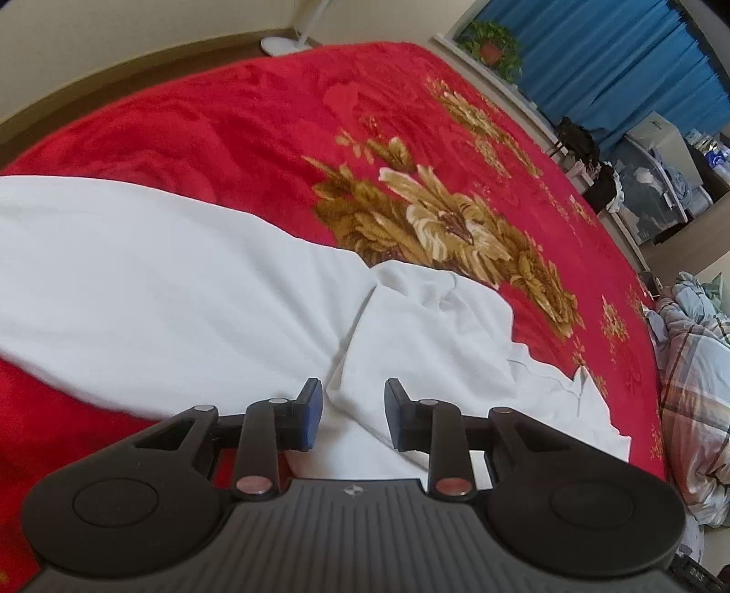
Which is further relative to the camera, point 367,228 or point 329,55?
point 329,55

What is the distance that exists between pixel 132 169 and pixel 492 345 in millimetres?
334

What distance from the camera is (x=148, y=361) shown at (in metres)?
0.150

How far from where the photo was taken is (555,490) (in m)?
0.052

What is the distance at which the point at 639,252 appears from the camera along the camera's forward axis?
1646mm

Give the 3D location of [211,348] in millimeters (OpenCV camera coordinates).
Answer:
(-80, 24, 173)

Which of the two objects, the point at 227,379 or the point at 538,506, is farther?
the point at 227,379

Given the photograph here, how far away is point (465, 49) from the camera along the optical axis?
4.820ft

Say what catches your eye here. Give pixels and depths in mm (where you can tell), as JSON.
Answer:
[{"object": "red floral blanket", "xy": [228, 123], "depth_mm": 273}, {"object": "potted plant", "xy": [492, 46], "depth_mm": 1472}, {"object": "plaid quilt", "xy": [698, 365]}, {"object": "white garment", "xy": [183, 292], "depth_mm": 179}]

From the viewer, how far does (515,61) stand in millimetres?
1543

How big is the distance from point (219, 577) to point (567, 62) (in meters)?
2.660

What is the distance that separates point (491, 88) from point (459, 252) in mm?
1661

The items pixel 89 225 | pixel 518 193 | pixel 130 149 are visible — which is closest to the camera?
pixel 89 225

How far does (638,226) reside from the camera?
62.50 inches

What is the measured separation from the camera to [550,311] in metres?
0.452

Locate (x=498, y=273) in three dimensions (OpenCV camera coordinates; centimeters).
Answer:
(18.2, -4.0, 41.0)

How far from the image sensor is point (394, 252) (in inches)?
12.34

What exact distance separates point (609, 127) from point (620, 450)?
8.013 ft
